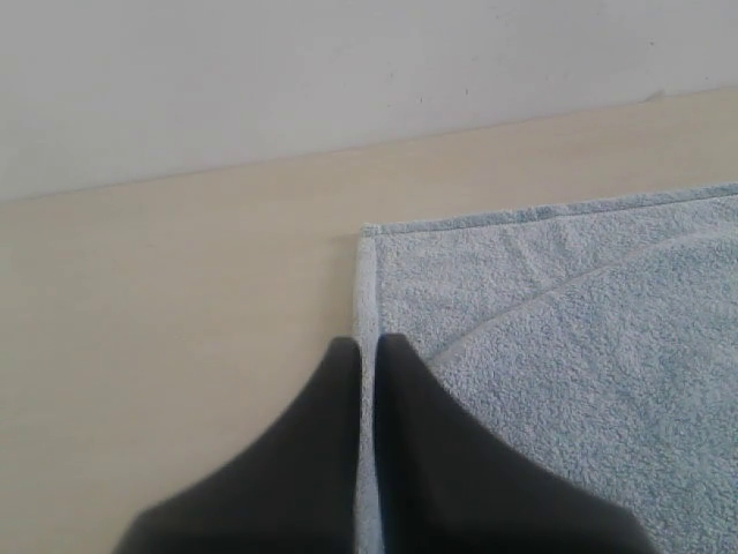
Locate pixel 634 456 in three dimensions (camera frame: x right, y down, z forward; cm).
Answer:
(14.0, 10.7, 29.9)

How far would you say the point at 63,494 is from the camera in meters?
0.328

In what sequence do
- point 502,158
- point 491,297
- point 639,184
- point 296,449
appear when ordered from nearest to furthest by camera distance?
point 296,449
point 491,297
point 639,184
point 502,158

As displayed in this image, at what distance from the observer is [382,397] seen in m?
0.098

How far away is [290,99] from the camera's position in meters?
0.651

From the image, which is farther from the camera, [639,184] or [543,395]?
[639,184]

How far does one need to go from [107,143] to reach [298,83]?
23.4 cm

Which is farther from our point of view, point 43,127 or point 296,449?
point 43,127

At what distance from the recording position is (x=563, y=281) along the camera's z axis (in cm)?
41.8

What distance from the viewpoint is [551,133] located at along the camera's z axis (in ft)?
2.076

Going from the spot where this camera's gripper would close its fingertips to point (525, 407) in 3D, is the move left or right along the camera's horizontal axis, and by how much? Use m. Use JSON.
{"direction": "right", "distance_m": 0.091}

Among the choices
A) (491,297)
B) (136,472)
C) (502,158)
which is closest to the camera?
(136,472)

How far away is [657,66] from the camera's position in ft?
2.152

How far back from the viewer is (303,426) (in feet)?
0.260

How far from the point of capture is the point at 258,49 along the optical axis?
0.617m

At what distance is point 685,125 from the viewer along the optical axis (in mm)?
600

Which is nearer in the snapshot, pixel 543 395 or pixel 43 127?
pixel 543 395

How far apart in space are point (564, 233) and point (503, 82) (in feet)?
0.856

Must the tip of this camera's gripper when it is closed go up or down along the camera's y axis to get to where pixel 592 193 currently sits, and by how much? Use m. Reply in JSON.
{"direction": "up", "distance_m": 0.084}

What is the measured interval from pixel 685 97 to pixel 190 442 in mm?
640

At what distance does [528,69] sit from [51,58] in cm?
51.9

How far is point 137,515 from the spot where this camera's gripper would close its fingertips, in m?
0.250

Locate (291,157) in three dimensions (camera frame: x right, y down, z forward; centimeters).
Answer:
(-9.1, -11.3, 68.4)

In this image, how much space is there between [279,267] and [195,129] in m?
0.264

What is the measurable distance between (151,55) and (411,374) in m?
0.613

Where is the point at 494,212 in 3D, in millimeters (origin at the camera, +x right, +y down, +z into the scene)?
(114, -34, 507)

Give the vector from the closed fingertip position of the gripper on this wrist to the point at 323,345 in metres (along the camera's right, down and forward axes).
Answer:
(-0.032, 0.034, 0.279)
